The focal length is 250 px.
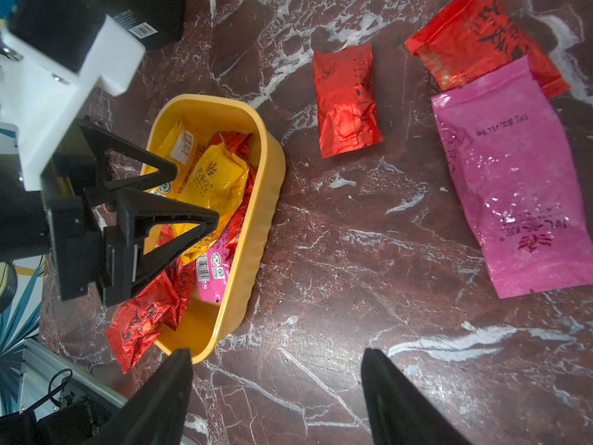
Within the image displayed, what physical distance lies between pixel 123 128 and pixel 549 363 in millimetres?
577

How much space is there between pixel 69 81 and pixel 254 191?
0.132 m

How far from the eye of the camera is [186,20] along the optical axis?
0.352m

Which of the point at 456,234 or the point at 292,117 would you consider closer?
the point at 456,234

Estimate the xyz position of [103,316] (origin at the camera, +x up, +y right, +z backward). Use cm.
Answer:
(-15.1, -33.7, -40.6)

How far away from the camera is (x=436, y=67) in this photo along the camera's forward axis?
19.7 cm

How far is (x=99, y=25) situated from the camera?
0.106 m

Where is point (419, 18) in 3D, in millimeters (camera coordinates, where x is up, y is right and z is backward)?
(169, 108, -230)

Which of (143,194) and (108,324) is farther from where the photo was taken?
(108,324)

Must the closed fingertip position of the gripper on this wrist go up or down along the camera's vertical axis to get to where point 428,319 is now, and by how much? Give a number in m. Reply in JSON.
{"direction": "down", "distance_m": 0.025}

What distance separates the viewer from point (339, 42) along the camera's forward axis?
25.8 cm

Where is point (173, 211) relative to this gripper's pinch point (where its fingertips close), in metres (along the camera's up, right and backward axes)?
(0.056, -0.070, -0.056)

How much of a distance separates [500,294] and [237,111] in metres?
0.254

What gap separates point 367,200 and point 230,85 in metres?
0.221

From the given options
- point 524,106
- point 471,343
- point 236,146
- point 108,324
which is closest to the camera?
point 524,106

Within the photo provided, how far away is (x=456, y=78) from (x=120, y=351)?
1.232 ft

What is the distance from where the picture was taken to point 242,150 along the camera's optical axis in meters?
0.279

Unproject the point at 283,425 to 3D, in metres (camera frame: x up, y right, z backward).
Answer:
(-0.198, -0.015, -0.265)

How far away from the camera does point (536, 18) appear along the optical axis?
0.200 metres

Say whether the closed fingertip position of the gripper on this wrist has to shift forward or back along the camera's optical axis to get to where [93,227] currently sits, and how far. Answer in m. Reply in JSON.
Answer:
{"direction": "forward", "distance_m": 0.042}

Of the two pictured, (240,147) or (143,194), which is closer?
(143,194)

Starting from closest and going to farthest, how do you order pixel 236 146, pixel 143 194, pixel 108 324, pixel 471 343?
1. pixel 143 194
2. pixel 471 343
3. pixel 236 146
4. pixel 108 324

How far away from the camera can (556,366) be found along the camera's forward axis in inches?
7.42

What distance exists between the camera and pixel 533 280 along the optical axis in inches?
7.15

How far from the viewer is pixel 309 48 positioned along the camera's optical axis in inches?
10.66

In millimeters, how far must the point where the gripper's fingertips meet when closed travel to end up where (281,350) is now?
191

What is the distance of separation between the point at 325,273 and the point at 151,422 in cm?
20.1
